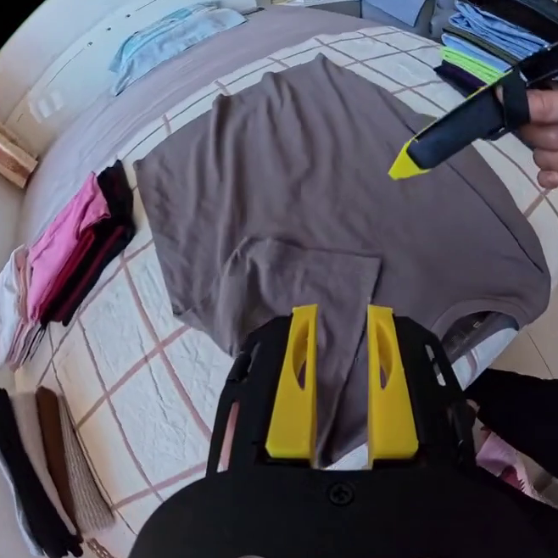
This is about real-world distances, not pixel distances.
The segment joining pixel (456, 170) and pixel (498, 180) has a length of nine centimetres.
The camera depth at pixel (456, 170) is thirty-one centimetres.
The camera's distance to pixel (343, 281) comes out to thirty centimetres.
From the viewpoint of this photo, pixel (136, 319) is forty centimetres away.
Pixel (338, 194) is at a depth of thirty-five centimetres.
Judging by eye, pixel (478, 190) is twenty-nine centimetres from the camera.
